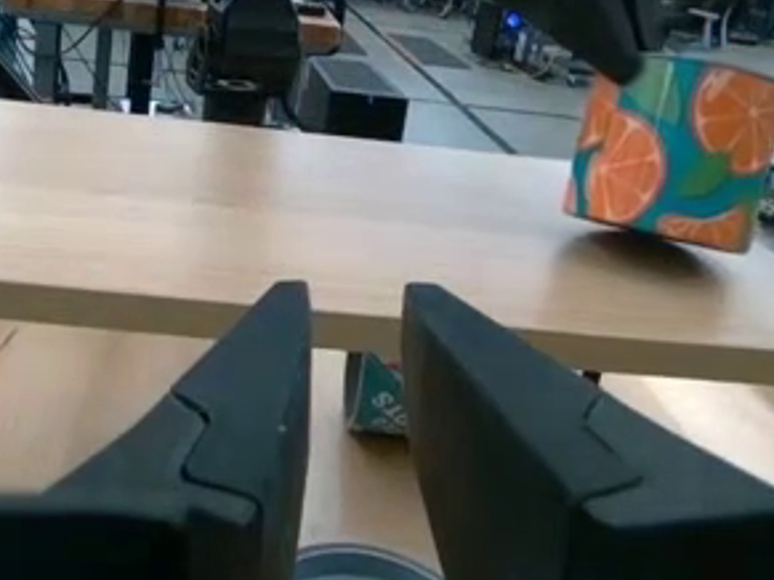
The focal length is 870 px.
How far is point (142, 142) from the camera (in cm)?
37.2
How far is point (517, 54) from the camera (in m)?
6.30
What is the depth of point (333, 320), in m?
0.24
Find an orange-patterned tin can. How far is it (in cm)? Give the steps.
Pixel: (676, 152)
Opposite edges: (655, 236), (700, 58)
Size in pixels = sqrt((700 - 655)**2 + (236 - 58)**2) = 184 px
Physical size ~ 6.1 cm
Distance from the camera = focal length * physical size / size in pixels = 870 * 6.1 / 184 = 28.8 cm
